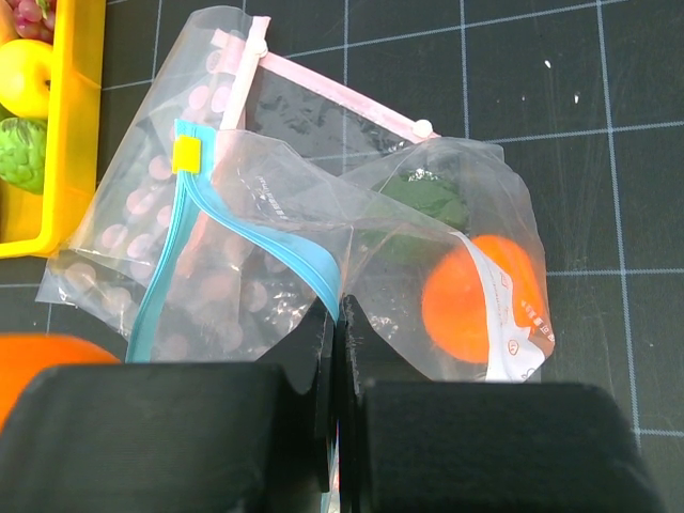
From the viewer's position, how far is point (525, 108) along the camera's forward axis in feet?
1.088

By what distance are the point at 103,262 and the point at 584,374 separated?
0.404 m

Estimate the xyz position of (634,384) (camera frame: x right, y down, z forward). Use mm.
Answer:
(200, 88, 285)

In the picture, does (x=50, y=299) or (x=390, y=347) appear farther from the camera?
(x=50, y=299)

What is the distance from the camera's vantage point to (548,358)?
301 millimetres

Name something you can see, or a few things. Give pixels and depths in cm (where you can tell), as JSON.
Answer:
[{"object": "zipper", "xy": [267, 241], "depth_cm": 13.6}, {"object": "zip-top bag", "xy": [428, 203], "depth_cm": 33.2}, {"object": "dotted clear bag", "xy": [119, 229]}, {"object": "pink strip", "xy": [321, 91], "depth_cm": 38.0}, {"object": "white printed label", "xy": [513, 325]}]

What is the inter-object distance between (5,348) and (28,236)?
0.401 meters

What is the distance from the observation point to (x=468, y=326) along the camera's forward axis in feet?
0.891

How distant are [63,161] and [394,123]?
30.3cm

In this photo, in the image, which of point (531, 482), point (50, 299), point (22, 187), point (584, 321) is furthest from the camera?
point (22, 187)

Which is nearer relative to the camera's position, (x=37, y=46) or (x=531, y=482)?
(x=531, y=482)

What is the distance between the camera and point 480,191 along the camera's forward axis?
32.5 cm

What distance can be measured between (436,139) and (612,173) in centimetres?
13.3

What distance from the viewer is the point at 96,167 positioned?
0.435m

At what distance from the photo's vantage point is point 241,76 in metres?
0.393

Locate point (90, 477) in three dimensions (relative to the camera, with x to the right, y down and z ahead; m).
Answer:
(-0.018, 0.016, 0.029)

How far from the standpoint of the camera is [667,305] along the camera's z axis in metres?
0.286

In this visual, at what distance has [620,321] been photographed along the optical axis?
0.959ft
